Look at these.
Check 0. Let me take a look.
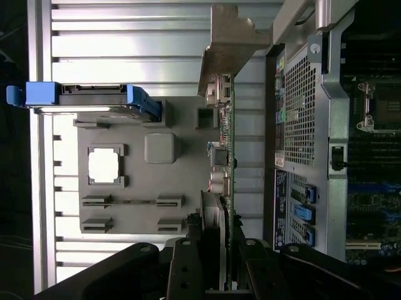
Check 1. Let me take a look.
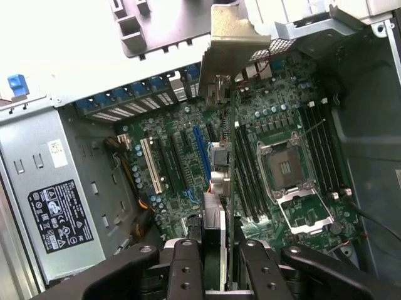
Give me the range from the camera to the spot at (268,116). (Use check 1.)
38.2 centimetres
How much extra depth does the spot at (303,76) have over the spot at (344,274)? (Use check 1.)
29.6 centimetres
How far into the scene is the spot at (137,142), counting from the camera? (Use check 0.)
37.2 centimetres
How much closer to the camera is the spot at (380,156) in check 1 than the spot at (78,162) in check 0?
7.1 centimetres
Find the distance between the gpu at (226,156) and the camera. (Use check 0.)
14.5 centimetres
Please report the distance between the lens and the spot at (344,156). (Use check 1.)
38.2 centimetres
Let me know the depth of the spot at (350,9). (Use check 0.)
20.4 centimetres
